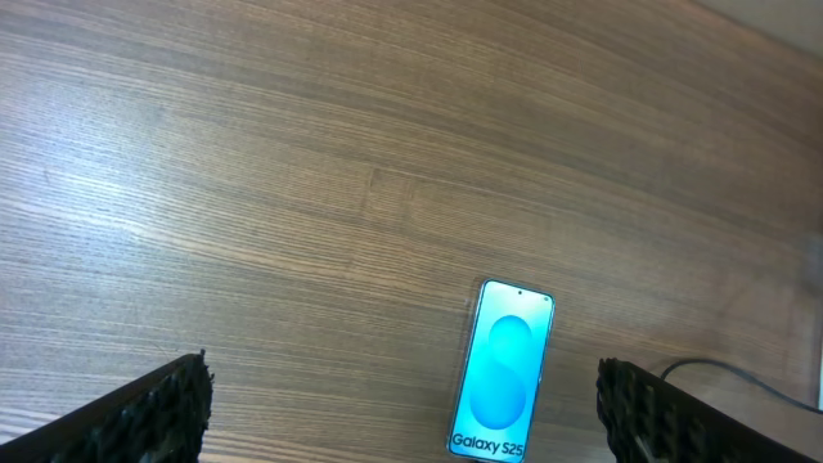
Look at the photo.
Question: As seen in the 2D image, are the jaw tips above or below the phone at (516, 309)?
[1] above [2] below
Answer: [2] below

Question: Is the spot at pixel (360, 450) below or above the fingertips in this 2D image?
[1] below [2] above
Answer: [1] below

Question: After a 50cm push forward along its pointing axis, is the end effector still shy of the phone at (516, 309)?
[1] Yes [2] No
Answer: [2] No

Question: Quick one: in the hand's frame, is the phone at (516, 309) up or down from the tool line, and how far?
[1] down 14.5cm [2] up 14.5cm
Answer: [1] down 14.5cm

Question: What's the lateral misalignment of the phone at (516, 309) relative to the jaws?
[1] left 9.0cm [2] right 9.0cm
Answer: [2] right 9.0cm

